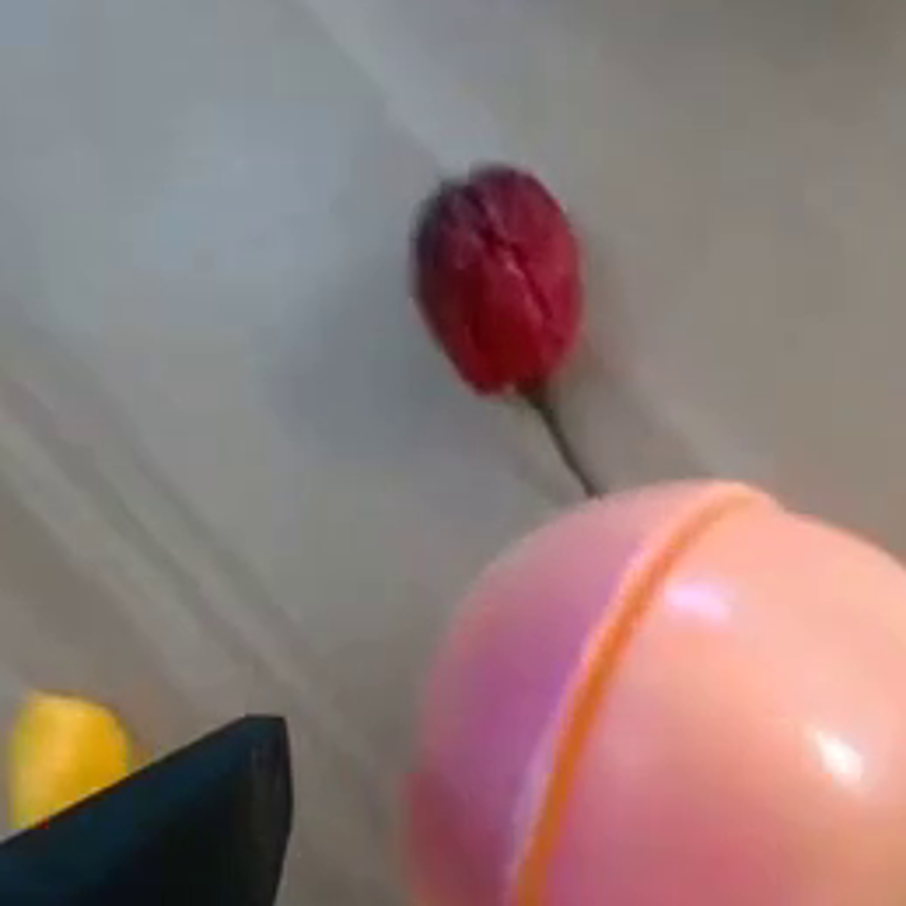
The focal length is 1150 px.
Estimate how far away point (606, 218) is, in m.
0.12
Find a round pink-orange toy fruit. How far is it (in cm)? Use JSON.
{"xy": [704, 778], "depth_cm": 8.0}
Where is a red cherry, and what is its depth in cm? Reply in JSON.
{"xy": [494, 236], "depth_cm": 11.0}
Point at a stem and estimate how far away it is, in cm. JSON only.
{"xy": [540, 404], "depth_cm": 12.2}
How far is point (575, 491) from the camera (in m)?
0.12
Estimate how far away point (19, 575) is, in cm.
13.2
